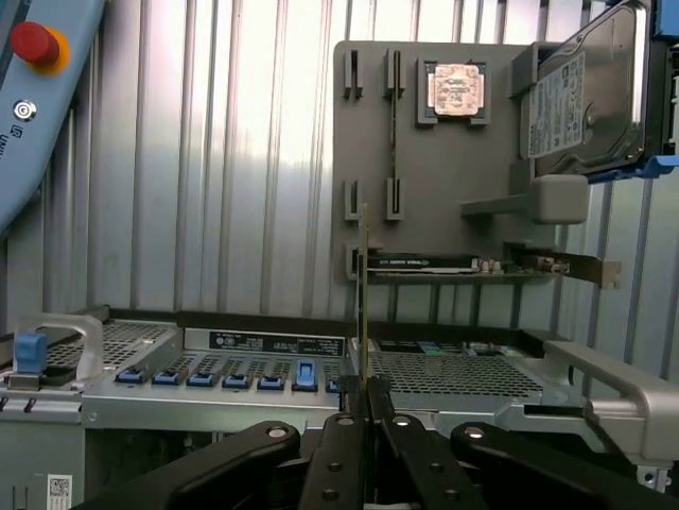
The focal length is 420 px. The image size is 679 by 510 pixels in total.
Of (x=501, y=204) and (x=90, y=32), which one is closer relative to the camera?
(x=501, y=204)

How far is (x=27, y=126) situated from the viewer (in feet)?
1.078

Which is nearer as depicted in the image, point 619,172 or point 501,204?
point 619,172

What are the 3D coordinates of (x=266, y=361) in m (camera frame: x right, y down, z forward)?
(-0.060, 0.084, 0.348)

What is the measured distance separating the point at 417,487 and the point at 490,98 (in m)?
0.362

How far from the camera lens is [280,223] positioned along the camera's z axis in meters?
0.381

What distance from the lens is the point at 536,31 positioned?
38.2 centimetres

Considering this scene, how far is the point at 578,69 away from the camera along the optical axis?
11.31 inches

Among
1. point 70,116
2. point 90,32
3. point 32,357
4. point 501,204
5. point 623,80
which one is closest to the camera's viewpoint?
point 32,357

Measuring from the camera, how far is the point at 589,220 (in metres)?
0.397

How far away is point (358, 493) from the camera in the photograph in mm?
75

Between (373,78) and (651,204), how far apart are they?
0.294m

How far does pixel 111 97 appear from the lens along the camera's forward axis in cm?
36.8

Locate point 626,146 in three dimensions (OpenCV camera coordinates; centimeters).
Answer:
(17.3, -6.9, 24.8)

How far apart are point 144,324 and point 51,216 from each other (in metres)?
0.130

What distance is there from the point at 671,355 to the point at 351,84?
0.405 metres

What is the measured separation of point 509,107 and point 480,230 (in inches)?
4.47

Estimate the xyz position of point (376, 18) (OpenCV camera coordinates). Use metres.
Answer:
(0.034, -0.218, 0.375)

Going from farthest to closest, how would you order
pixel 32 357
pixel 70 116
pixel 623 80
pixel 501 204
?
pixel 70 116
pixel 501 204
pixel 623 80
pixel 32 357

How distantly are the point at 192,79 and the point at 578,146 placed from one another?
1.048 ft

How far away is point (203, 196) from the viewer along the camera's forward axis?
377mm

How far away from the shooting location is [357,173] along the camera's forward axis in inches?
14.66

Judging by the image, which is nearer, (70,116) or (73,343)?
(73,343)
